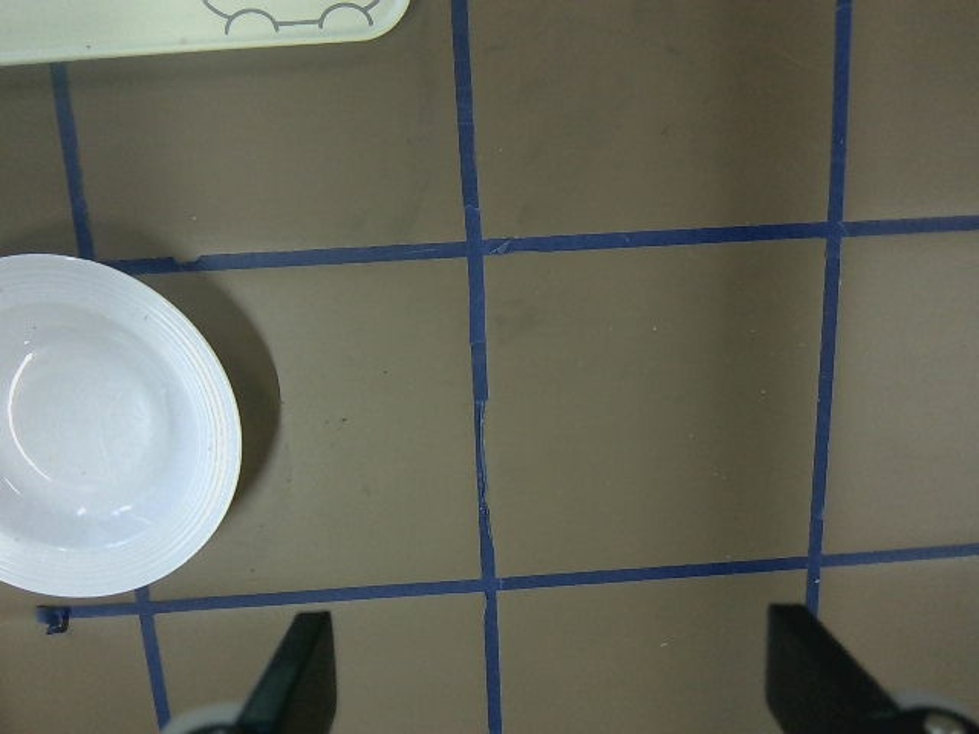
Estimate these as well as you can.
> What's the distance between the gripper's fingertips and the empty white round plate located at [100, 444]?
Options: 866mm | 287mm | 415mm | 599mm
415mm
